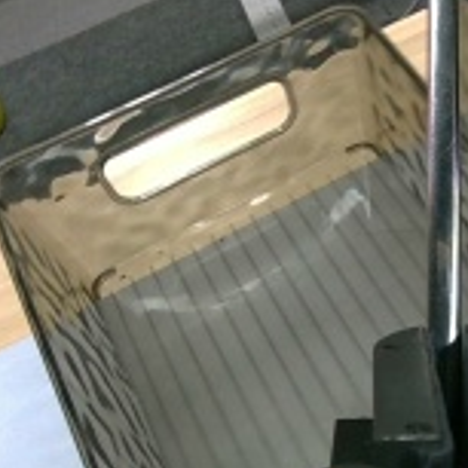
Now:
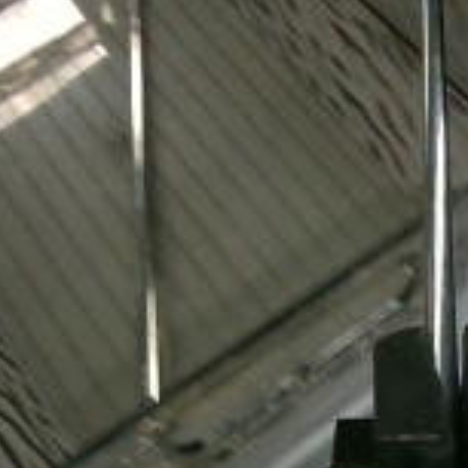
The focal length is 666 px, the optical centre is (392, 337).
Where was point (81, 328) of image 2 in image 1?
out of view
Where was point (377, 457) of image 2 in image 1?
on the gripper
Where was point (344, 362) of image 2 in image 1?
out of view
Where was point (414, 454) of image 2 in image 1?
on the gripper
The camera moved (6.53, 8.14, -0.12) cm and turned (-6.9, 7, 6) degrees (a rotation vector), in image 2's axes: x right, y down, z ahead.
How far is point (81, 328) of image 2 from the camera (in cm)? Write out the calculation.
Same point in image 1: out of view, so can't triangulate
Estimated depth: about 23.4 cm
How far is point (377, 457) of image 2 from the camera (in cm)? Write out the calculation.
Same point in image 1: it moves with the camera, so can't triangulate
Estimated depth: about 8.1 cm
